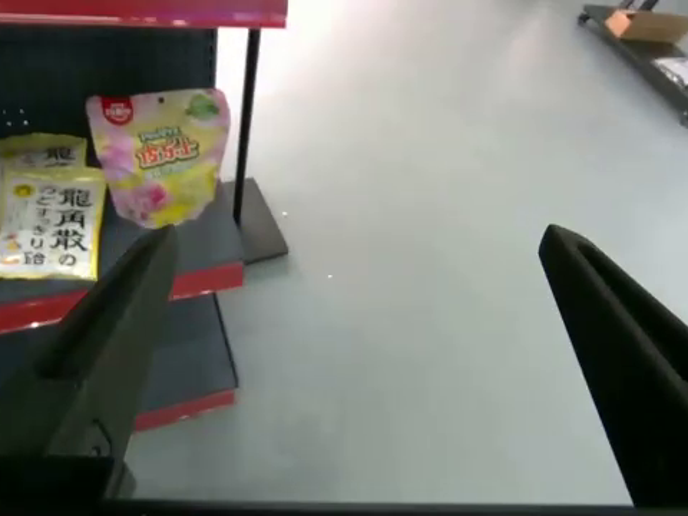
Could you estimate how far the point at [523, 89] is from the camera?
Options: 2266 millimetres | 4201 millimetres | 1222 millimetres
2266 millimetres
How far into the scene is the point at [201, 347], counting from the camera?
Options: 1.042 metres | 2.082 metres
1.042 metres
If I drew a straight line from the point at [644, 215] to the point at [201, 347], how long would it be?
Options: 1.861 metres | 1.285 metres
1.861 metres
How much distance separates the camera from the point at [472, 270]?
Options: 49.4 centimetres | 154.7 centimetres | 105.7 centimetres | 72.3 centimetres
154.7 centimetres
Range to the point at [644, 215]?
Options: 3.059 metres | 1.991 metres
1.991 metres
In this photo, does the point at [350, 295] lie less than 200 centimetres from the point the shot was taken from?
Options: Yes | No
Yes
